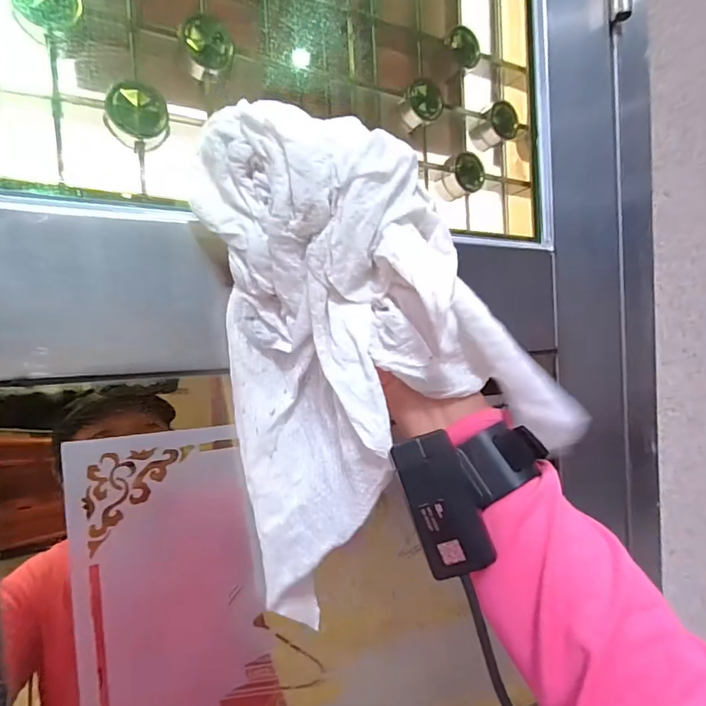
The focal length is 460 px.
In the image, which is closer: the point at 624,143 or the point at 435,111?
the point at 435,111

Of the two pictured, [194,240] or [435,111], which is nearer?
[194,240]

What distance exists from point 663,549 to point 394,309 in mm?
521

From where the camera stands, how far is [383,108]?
403 mm

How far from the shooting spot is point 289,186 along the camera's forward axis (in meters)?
0.25

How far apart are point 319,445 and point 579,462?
0.35 metres

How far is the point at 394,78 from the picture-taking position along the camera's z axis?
1.325ft

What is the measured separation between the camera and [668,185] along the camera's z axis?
55.9 centimetres

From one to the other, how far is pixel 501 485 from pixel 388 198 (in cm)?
16.9

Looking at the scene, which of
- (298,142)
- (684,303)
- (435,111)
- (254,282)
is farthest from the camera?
(684,303)

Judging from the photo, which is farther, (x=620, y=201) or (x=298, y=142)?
(x=620, y=201)

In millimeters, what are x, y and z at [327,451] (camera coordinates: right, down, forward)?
(-16, 64, 292)

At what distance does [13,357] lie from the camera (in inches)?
10.06

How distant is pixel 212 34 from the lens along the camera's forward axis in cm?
32.6

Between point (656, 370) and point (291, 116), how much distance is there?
0.50m

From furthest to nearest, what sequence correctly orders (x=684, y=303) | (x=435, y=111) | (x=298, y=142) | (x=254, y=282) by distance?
(x=684, y=303) > (x=435, y=111) > (x=254, y=282) > (x=298, y=142)

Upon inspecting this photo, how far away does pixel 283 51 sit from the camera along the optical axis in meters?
0.36

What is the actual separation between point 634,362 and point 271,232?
0.45 metres

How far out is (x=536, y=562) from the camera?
0.721 ft

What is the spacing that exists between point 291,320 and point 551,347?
0.30 meters

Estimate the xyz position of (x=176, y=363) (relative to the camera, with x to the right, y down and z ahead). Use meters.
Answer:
(-0.120, 0.008, 0.313)

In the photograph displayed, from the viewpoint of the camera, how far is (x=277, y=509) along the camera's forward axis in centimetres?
29.6

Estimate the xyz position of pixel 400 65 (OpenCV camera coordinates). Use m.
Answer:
(0.041, -0.244, 0.406)
